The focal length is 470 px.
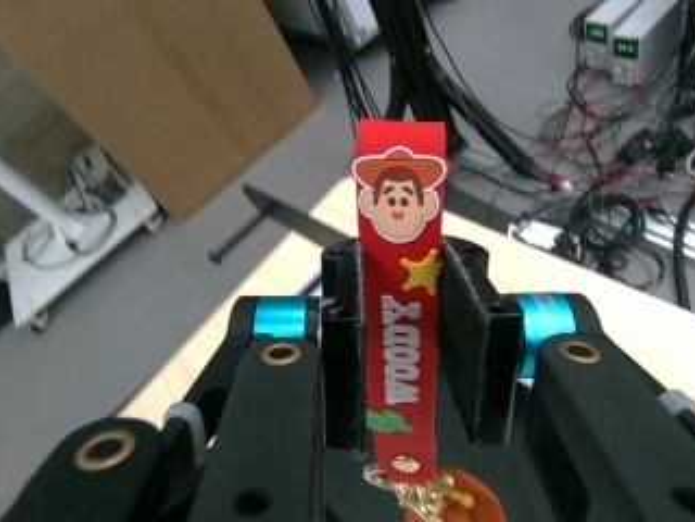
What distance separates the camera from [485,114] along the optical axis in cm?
127.7

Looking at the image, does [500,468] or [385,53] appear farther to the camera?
[385,53]

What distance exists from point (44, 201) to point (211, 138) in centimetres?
72.0

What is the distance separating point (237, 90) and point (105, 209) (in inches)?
29.60

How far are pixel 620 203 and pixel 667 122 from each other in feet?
0.87

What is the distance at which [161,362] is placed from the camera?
141.1 centimetres

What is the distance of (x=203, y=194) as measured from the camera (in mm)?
1815

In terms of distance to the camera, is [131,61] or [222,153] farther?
[222,153]

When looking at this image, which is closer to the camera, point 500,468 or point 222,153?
point 500,468

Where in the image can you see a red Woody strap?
(396,218)

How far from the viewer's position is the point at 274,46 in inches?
67.70

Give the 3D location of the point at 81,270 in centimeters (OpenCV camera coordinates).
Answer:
(-98.0, 3.6, 174.1)

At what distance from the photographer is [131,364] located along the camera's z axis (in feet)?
4.77

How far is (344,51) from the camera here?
3.811ft

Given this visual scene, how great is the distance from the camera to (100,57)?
55.15 inches

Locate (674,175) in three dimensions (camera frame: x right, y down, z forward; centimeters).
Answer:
(76.8, -20.2, 109.4)

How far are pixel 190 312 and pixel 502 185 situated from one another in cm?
101.1

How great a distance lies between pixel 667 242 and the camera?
1002 millimetres
